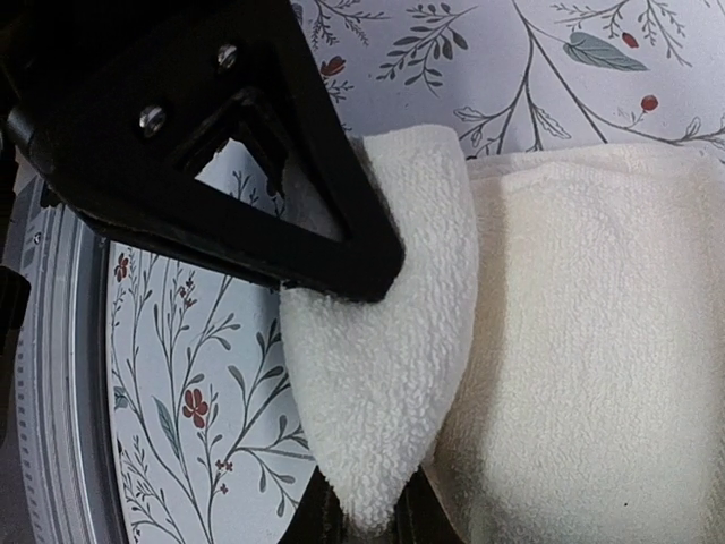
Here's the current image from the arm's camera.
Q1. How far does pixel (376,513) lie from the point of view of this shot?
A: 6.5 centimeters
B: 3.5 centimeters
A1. A

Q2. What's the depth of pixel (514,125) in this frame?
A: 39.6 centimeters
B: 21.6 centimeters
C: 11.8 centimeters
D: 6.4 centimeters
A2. C

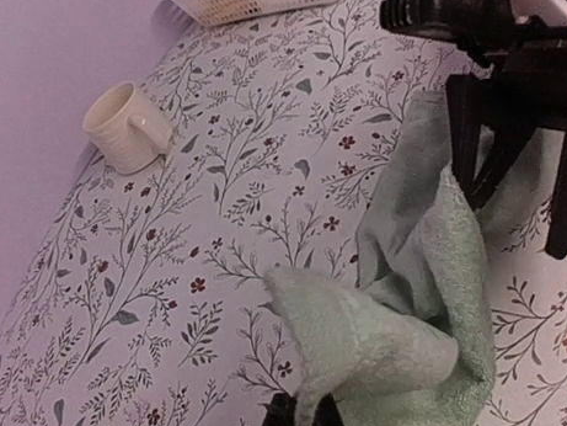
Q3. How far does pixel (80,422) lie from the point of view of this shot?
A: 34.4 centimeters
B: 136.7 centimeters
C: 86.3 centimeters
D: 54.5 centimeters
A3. A

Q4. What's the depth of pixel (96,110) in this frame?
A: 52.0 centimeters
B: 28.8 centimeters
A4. A

